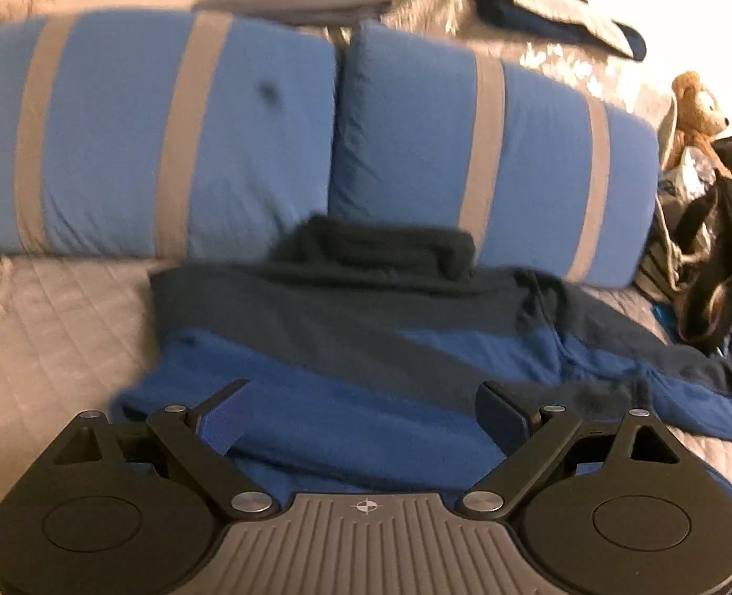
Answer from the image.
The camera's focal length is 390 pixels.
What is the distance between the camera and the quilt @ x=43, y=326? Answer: 28.9 cm
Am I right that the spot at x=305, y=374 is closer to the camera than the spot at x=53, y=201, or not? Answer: yes
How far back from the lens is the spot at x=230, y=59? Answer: 34.8 cm
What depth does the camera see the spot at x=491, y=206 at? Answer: 47.1 cm
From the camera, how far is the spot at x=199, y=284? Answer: 31.5 cm
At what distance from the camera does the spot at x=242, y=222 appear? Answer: 40.7 cm
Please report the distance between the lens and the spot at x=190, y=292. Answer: 30.4 cm
